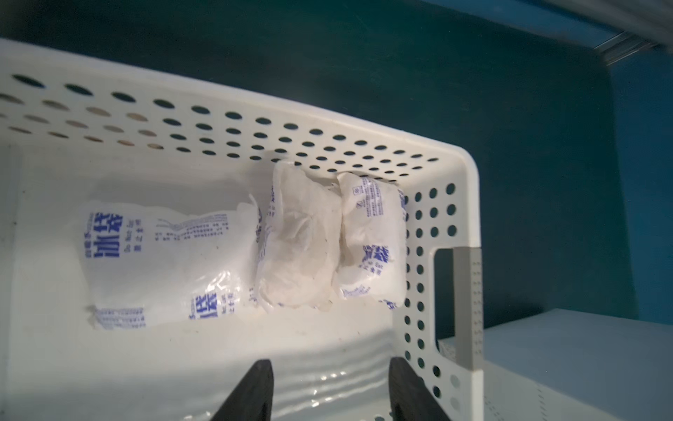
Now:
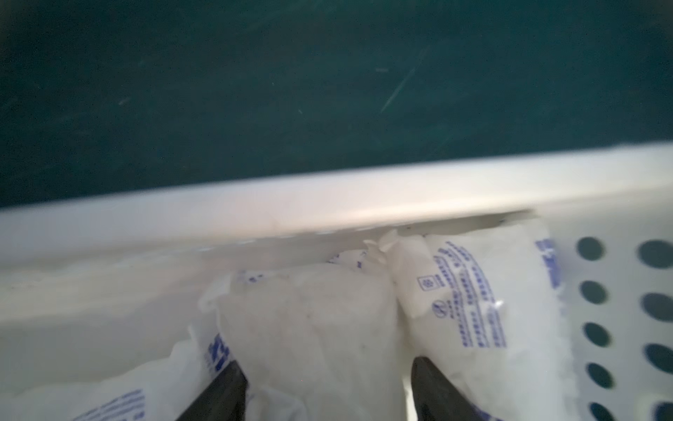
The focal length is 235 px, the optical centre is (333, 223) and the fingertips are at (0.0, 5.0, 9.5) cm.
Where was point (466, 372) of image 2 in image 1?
[367, 227]
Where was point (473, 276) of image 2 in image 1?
[375, 187]
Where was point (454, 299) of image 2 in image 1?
[366, 198]
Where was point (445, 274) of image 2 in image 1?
[364, 186]
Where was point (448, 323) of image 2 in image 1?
[362, 209]
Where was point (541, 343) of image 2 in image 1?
[398, 218]
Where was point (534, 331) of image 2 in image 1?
[396, 212]
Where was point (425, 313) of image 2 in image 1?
[353, 208]
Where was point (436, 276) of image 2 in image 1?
[360, 186]
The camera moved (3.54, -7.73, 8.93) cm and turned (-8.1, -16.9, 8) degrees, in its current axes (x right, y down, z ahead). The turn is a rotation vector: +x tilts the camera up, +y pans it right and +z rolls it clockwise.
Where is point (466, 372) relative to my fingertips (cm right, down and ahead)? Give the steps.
In image 1: (367, 227)
Lens distortion: small
With the camera's turn undone = (367, 227) rotated by (8.1, 16.9, -8) degrees = (442, 182)
Disparity in y = 182 - 372 = -190 px
Pixels from centre = 182 - 223 = -41 px
Depth = (focal length * move down - pixels from centre * move ahead) / disparity = (235 * (-7.73) - (-41) * 8.93) / (-190) = (-1816.55 - (-366.13)) / (-190) = -1450.42 / (-190) = 7.6 cm
Right of the camera: about 4.3 cm
Down from the camera: about 4.5 cm
From the fingertips = (right, down, depth) - fingertips = (4.3, 4.5, 7.6) - (0.0, 5.0, 9.5) = (4.3, -0.5, -1.9) cm
Between the fingers? maybe
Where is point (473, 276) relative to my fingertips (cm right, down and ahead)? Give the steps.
In image 1: (375, 187)
Lens distortion: small
With the camera's turn undone = (375, 187) rotated by (8.1, 16.9, -8) degrees = (447, 135)
Disparity in y = 135 - 276 = -141 px
Pixels from centre = 135 - 223 = -88 px
Depth = (focal length * move down - pixels from centre * move ahead) / disparity = (235 * (-7.73) - (-88) * 8.93) / (-141) = (-1816.55 - (-785.84)) / (-141) = -1030.71 / (-141) = 7.3 cm
Right of the camera: about 4.4 cm
Down from the camera: about 1.5 cm
From the fingertips = (right, down, depth) - fingertips = (4.4, 1.5, 7.3) - (0.0, 5.0, 9.5) = (4.4, -3.5, -2.2) cm
Between the fingers? no
